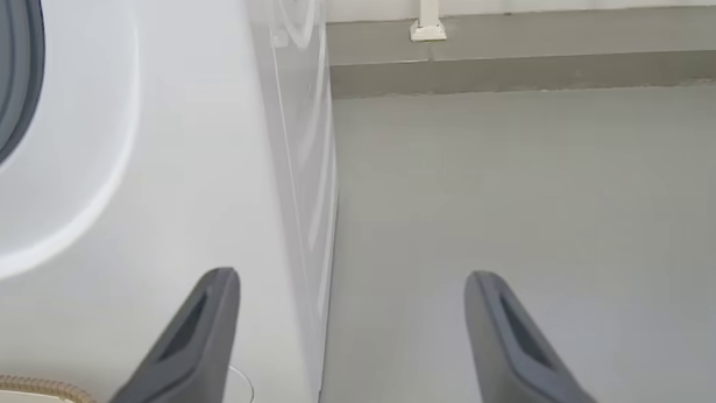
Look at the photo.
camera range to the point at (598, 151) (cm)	94.0
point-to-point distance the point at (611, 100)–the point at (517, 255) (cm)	49.1
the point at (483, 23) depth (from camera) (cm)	125.2
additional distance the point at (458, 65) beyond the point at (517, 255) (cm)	35.6
